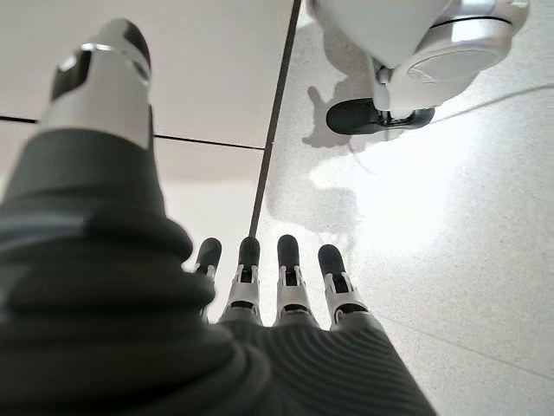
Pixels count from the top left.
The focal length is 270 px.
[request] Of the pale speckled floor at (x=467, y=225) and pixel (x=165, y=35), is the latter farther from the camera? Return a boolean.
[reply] false
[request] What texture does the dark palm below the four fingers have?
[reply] fine curved ridges
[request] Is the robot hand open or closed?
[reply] Open
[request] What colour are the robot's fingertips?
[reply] The fingertips are black.
